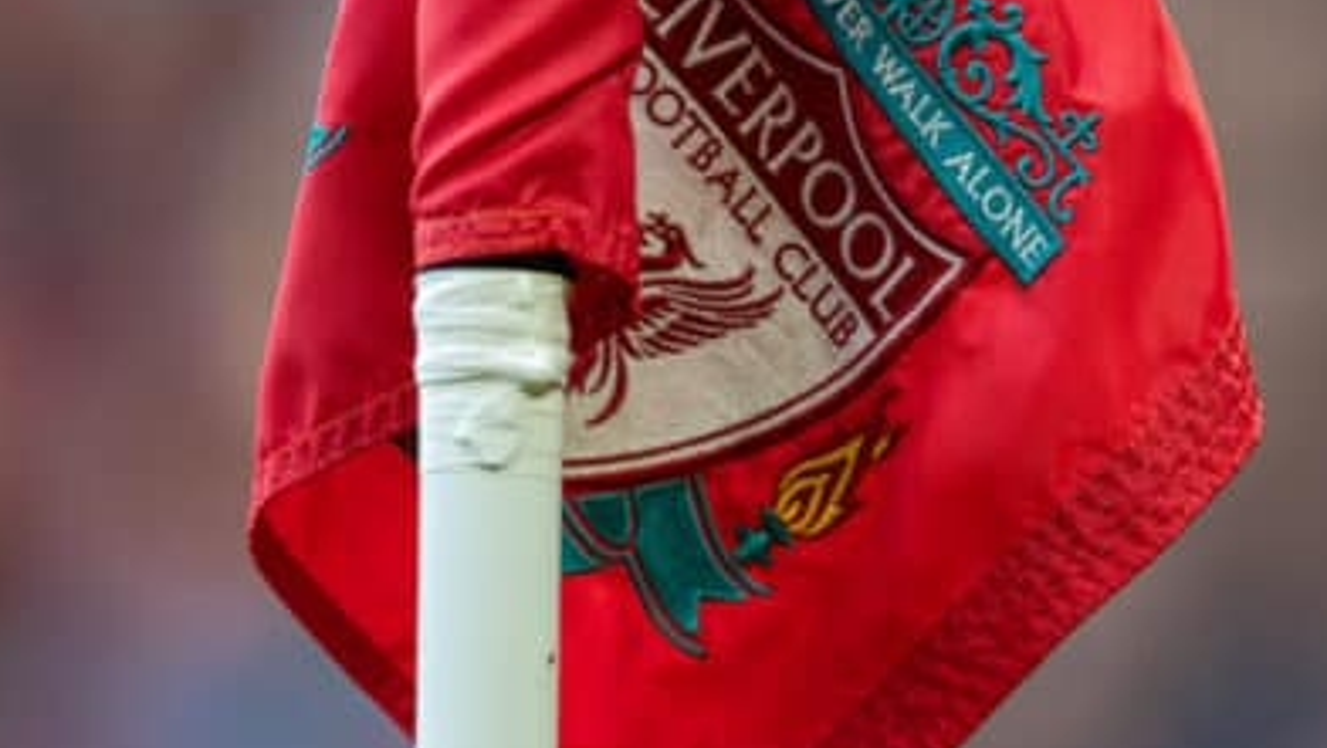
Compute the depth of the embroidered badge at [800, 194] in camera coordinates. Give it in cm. ~86.7 centimetres.
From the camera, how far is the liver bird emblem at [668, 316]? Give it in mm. ~866 millimetres.
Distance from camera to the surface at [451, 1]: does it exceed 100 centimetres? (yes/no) No.
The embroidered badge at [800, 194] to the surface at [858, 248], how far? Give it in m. ~0.018 metres.
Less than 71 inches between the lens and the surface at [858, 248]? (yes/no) Yes.
